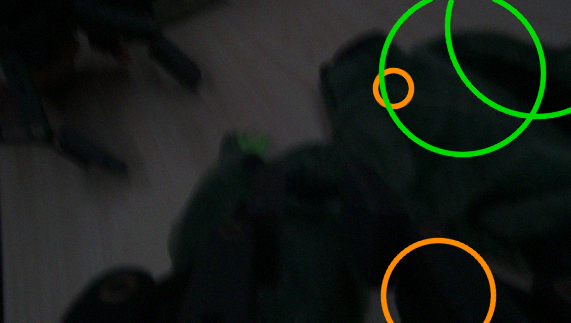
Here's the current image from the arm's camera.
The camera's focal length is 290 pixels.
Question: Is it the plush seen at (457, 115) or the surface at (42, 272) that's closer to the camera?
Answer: the plush seen at (457, 115)

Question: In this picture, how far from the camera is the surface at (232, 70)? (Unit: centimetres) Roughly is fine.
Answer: approximately 24 centimetres

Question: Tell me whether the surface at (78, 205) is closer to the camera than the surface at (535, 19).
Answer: yes

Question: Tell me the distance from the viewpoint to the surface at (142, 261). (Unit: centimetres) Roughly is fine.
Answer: approximately 17 centimetres

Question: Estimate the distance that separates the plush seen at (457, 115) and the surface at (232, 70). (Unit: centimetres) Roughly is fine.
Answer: approximately 17 centimetres

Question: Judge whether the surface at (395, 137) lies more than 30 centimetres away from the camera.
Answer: no

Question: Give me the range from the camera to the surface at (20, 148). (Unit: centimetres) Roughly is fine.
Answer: approximately 22 centimetres

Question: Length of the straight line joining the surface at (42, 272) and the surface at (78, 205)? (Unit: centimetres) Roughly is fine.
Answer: approximately 4 centimetres

